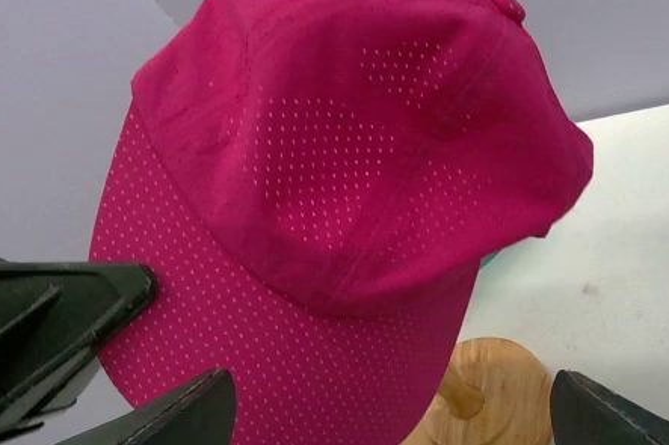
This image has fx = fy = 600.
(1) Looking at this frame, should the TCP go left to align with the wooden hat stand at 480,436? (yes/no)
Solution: no
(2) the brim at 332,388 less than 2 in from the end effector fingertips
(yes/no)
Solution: no
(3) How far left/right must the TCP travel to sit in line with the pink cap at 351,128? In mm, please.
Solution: 12 mm left
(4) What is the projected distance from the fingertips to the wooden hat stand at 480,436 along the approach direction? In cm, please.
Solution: approximately 16.4 cm
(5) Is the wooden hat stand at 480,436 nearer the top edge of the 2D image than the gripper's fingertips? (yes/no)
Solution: no
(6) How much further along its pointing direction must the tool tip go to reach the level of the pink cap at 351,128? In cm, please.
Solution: approximately 9.7 cm
